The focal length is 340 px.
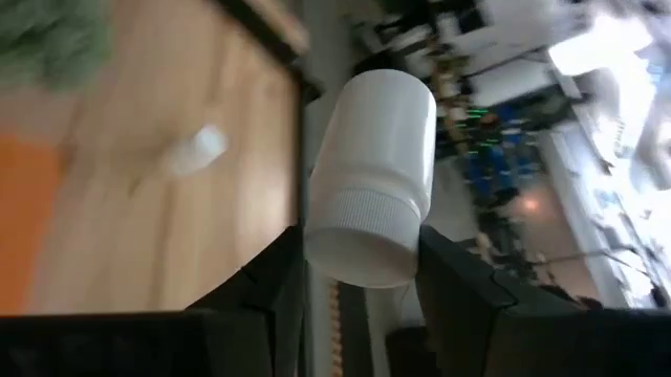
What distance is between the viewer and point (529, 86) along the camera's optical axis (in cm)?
418.7

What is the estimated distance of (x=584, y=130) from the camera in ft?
13.164

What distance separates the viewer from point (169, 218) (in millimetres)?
387

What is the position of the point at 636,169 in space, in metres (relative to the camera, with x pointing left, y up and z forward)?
(-3.372, 0.204, 3.751)

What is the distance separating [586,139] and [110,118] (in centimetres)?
493.0

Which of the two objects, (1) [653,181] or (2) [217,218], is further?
(1) [653,181]

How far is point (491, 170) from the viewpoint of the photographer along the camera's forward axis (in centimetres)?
447.2

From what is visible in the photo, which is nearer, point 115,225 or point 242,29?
point 115,225

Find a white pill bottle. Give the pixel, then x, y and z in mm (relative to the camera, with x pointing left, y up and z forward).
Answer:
(369,172), at (-11, 5, 102)

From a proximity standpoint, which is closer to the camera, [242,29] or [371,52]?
[242,29]

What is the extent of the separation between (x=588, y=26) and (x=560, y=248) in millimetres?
2533

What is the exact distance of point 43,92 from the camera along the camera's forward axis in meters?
0.312

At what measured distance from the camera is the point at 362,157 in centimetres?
10.5

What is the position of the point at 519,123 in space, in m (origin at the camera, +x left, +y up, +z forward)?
(-2.358, 0.817, 4.297)

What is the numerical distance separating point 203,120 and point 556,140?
187.33 inches

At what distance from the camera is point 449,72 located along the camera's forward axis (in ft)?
12.536

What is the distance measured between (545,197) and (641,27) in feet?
6.351

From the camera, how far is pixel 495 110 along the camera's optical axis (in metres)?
4.360
